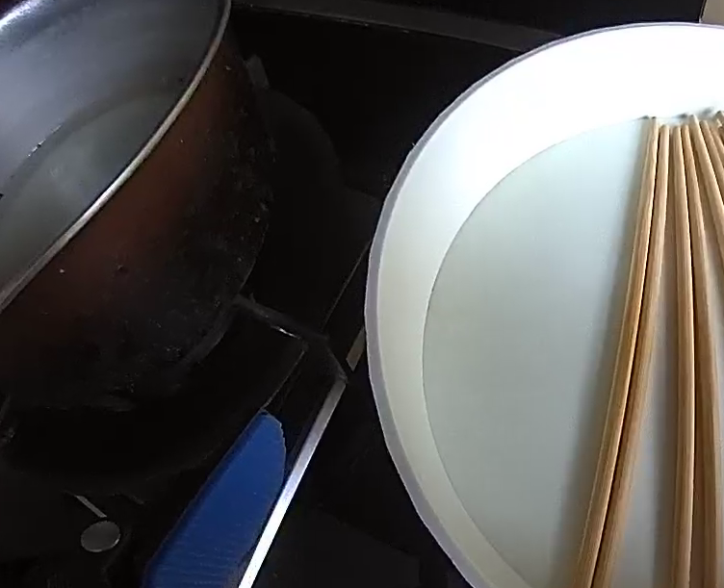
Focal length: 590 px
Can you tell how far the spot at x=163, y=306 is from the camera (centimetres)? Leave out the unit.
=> 19.2
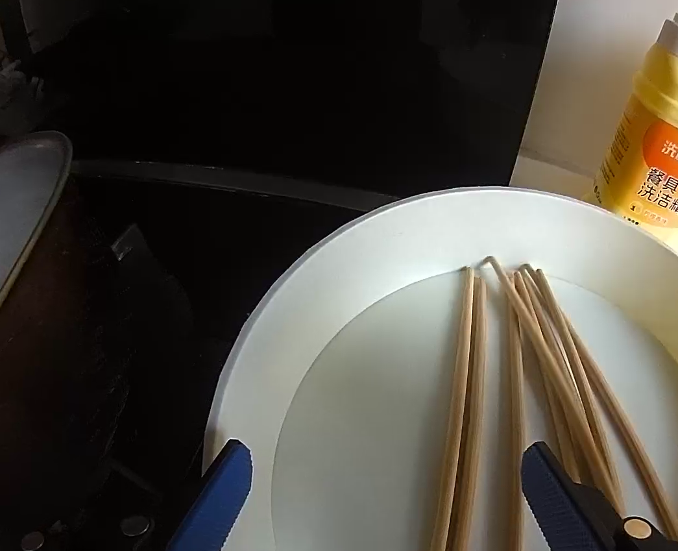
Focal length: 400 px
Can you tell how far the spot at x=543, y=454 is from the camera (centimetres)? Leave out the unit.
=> 9.1
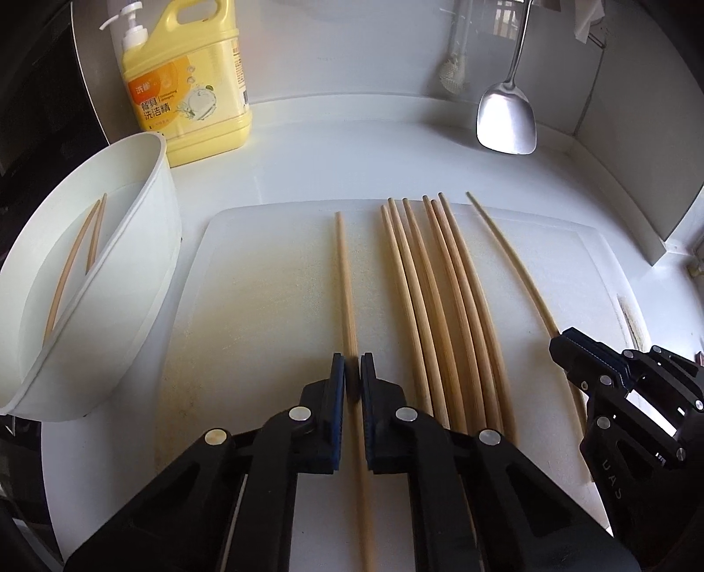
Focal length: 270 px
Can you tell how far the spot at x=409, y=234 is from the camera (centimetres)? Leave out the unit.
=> 17.3
